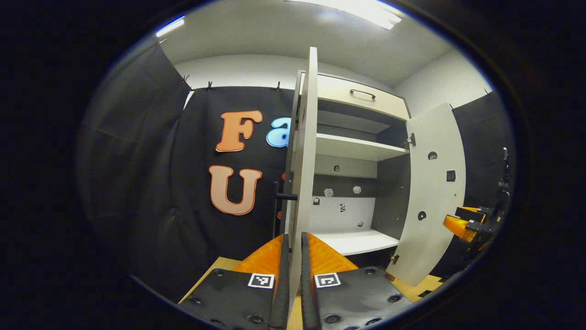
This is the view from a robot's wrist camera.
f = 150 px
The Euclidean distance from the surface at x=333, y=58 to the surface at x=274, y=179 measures 2031 millimeters.
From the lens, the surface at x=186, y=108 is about 709 millimeters away.
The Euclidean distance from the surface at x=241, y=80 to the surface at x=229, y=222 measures 1299 millimeters.
